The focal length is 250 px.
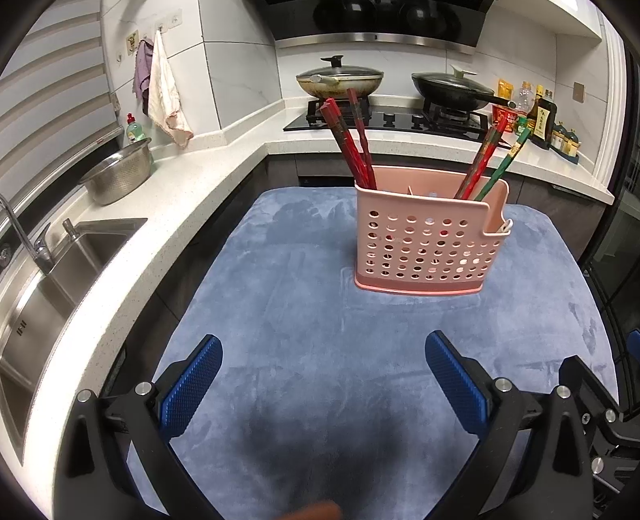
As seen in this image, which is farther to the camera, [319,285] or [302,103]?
[302,103]

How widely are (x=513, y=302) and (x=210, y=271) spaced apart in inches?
18.36

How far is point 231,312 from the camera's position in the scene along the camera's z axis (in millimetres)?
316

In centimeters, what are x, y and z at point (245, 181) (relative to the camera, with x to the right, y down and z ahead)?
(-18.6, -19.5, 57.9)

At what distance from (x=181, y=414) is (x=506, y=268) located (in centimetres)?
42.9

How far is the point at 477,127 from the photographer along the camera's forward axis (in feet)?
2.19

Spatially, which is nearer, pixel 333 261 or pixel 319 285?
pixel 319 285

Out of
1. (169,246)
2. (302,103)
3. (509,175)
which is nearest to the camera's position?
(169,246)

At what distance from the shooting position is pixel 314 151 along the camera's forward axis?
2.110 ft

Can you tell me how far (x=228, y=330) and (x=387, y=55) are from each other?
1.20m

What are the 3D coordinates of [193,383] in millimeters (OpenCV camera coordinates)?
(-46, 44, 73)

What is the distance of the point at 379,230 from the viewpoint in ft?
0.83

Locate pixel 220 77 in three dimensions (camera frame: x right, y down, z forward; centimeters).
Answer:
(-30.4, -55.9, 56.8)

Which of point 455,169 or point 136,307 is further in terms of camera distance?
point 455,169

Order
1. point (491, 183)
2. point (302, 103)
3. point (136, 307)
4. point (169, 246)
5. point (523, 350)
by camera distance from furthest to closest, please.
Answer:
1. point (302, 103)
2. point (169, 246)
3. point (136, 307)
4. point (523, 350)
5. point (491, 183)

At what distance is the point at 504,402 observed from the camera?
4.9cm

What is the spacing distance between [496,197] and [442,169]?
0.42 metres

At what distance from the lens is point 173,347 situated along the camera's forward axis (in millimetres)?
281

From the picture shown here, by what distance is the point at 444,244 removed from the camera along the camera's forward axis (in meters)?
0.24

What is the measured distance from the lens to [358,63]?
2.833 feet

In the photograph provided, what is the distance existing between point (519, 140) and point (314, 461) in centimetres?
36.8

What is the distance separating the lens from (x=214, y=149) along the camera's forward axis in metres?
0.67

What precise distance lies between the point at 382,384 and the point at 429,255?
0.15 meters
